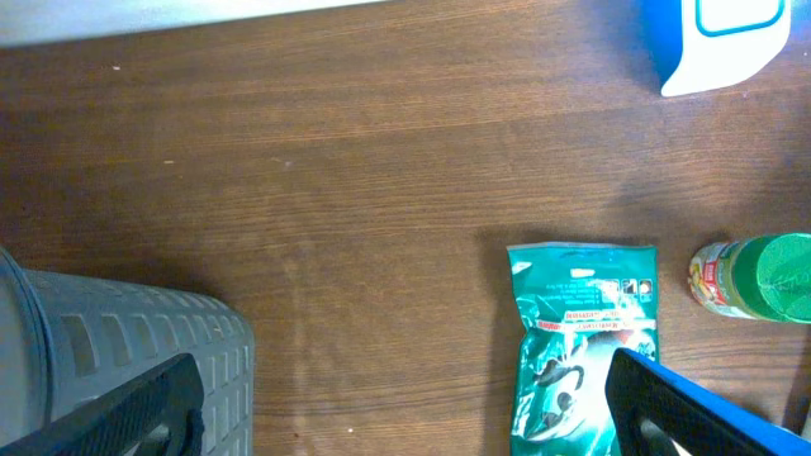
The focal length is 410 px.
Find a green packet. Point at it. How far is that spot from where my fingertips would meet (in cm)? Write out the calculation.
Where the fingertips would meet: pixel (403, 374), depth ≈ 9.5 cm
Green packet: pixel (584, 284), depth ≈ 35.0 cm
Forward = object depth - fingertip depth = 35.0 - 9.5 = 25.5 cm
Right of the fingertips ≈ 15.2 cm
Down from the fingertips ≈ 1.4 cm
Total distance = √(forward² + right² + down²) = √(25.5² + 15.2² + 1.4²) = 29.7 cm
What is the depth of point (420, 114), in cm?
41.6
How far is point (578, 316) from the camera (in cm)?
34.6
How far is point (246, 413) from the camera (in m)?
0.362
